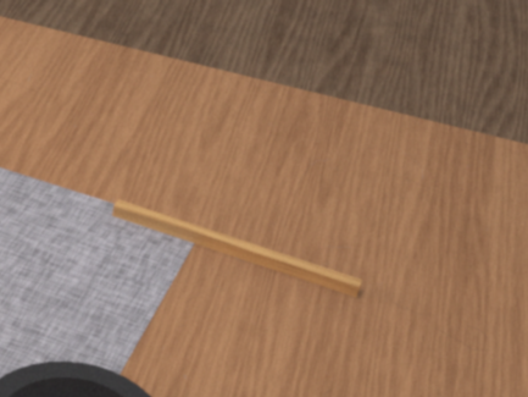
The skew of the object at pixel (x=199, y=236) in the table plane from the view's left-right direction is 16 degrees.
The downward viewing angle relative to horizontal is 33 degrees.
